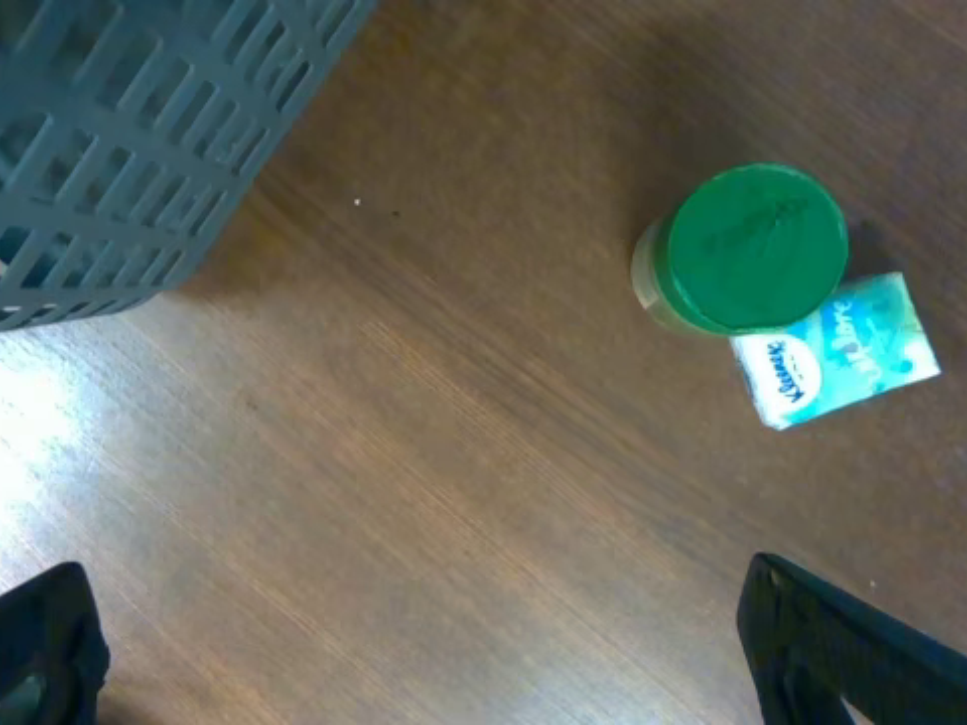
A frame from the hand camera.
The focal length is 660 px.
**Question:** The green-lidded jar stays where it is. Does the grey basket at (29, 139) need to be moved left or right to reach it?
**Answer:** Right

**Question:** Which side of the frame must the teal pouch be shifted toward so it is in line with the gripper?
**Answer:** Left

**Question:** Is it true that advancing the gripper 0.07 metres would make its fingertips overshoot the grey basket at (29, 139)? Answer yes or no.
**Answer:** No

**Question:** Is the gripper's fingertip position short of the teal pouch after moving 0.08 metres forward? Answer yes or no.
**Answer:** Yes

**Question:** If the gripper moves 0.1 metres forward, will its fingertips overshoot the green-lidded jar? Answer yes or no.
**Answer:** No

**Question:** In the image, to move the teal pouch to the grey basket at (29, 139), is the direction down or up?
**Answer:** Up

